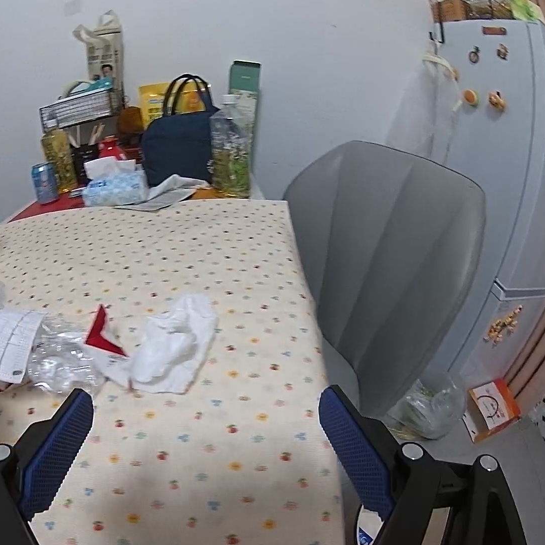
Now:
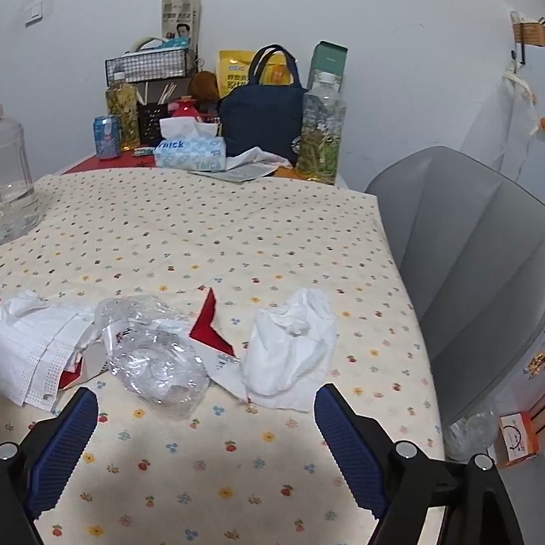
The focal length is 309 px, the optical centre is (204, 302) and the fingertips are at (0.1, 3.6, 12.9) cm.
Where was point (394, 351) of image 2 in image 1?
[276, 337]
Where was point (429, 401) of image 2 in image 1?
[311, 376]
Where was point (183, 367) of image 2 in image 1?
[80, 367]
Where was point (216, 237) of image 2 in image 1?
[127, 263]
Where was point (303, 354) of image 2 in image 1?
[174, 347]
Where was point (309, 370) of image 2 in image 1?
[179, 359]
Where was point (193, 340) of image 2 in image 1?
[88, 346]
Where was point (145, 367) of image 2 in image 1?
[53, 370]
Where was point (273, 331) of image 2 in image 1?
[156, 332]
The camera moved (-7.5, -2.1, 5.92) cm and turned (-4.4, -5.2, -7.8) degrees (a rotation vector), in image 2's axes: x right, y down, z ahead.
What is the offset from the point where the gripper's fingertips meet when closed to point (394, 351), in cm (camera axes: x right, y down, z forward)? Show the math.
In image 1: (276, 337)
Lens distortion: too large to triangulate
Depth by eye: about 23.6 cm
Right of the camera: about 17.0 cm
Down from the camera: about 4.4 cm
Offset = (right, down, depth) - fingertips = (17.0, 4.4, 23.6) - (0.1, 3.6, 12.9) = (16.9, 0.8, 10.7) cm
Is that point where the fingertips would close? no
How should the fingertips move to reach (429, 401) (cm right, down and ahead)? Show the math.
In image 1: (311, 376)
Lens distortion: too large to triangulate
Depth by eye: about 19.6 cm
Right of the camera: about 18.7 cm
Down from the camera: about 8.2 cm
Offset = (right, down, depth) - fingertips = (18.7, 8.2, 19.6) - (0.1, 3.6, 12.9) = (18.6, 4.6, 6.7) cm
Is that point where the fingertips would close? no
